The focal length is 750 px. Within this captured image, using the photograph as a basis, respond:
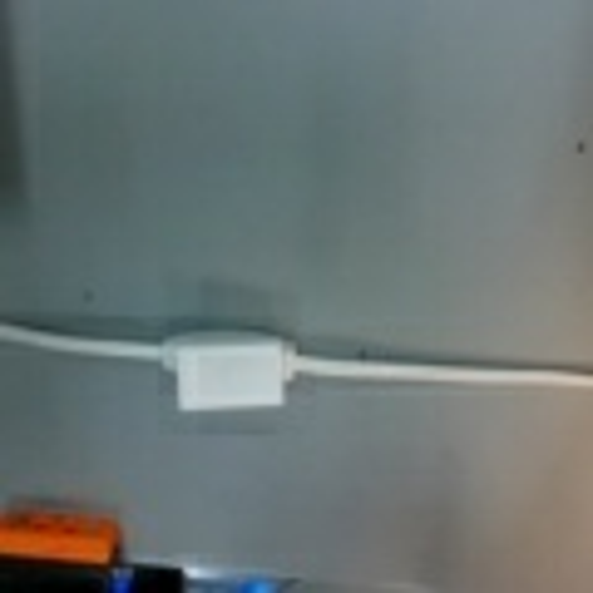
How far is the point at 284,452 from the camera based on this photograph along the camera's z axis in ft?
1.173

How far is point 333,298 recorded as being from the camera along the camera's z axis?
1.062ft

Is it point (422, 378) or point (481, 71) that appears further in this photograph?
point (422, 378)

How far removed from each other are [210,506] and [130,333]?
0.100 meters

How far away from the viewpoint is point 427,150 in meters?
0.297

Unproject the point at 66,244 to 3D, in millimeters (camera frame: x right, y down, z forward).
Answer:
(-109, -33, 325)

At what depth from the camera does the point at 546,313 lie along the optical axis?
319 millimetres

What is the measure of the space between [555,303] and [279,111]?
14.0 cm

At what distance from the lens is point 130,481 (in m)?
0.372

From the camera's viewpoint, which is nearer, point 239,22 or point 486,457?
point 239,22

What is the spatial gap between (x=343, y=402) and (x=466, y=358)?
0.197 ft

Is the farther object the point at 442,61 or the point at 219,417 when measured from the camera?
the point at 219,417

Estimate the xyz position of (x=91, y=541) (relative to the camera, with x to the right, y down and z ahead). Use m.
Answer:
(-0.113, 0.109, 0.374)

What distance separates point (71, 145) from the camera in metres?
0.308

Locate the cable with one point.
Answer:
[432,368]

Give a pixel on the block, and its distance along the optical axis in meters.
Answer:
(224,368), 0.313 meters

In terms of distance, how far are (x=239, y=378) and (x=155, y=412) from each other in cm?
6.2

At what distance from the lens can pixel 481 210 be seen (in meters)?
0.305

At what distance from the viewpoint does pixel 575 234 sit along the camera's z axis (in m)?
0.306
